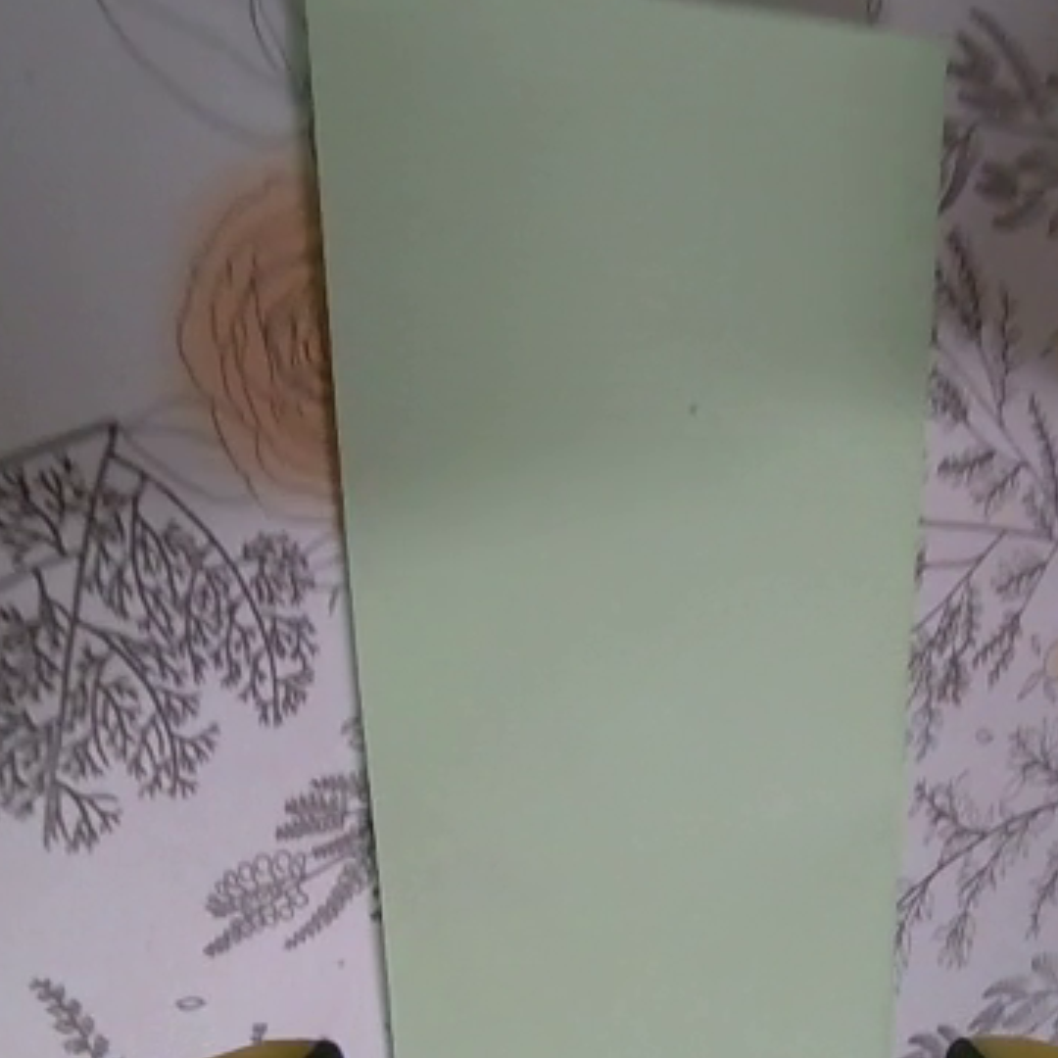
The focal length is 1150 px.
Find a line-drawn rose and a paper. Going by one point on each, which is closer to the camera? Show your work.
Line-drawn rose: at (251, 324), depth ~ 13.3 cm
Paper: at (630, 295), depth ~ 16.6 cm
Comparison: 13.3 < 16.6
Closer: line-drawn rose
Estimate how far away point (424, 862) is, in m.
0.160
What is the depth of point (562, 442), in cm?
16.3
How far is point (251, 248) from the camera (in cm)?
13.2
